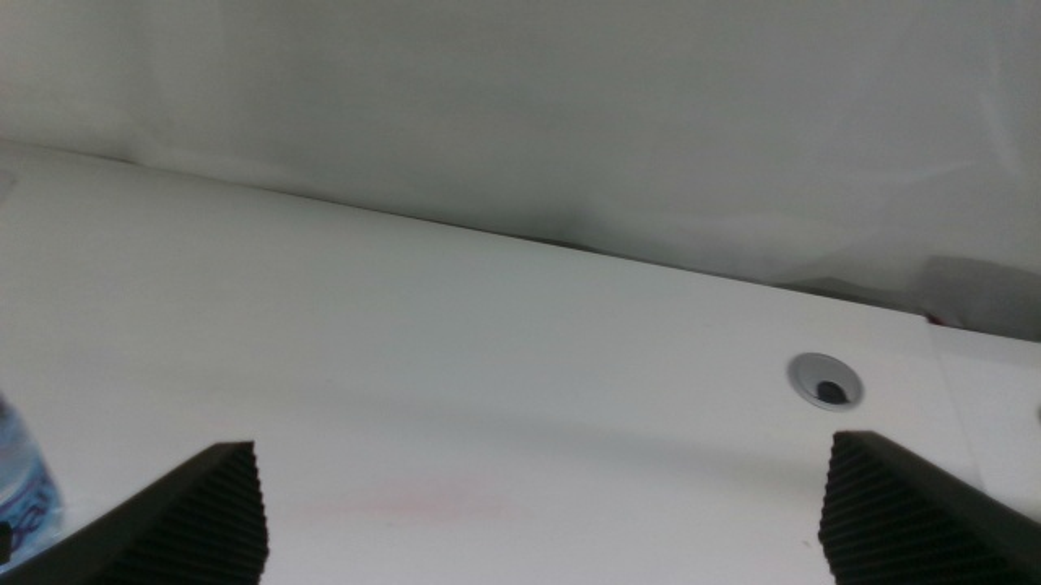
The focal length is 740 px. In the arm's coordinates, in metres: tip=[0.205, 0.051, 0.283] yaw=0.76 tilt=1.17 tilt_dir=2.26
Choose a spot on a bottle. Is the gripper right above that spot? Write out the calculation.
Bottle: at (30, 502)
Going straight down, the gripper lands: below the picture
Gap right in the picture ≈ -0.209 m
Gap up in the picture ≈ 0.124 m
Picture right, in the arm's axes = (cos(yaw), sin(yaw)) = (cos(0.76), sin(0.76)) = (0.725, 0.689)
Picture up, in the arm's axes = (-sin(yaw), cos(yaw)) = (-0.689, 0.725)
Move = gap right * picture right + gap up * picture up = -0.209 * (0.725, 0.689) + 0.124 * (-0.689, 0.725) = (-0.237, -0.054) m
Goal = tip + move = (0.205, 0.051) + (-0.237, -0.054) = (-0.032, -0.003) m
Distance to move = sqrt((-0.237)^2 + (-0.054)^2) = 0.243 m
Lined up (within 0.02 m)? 0.243 >= 0.02, so no
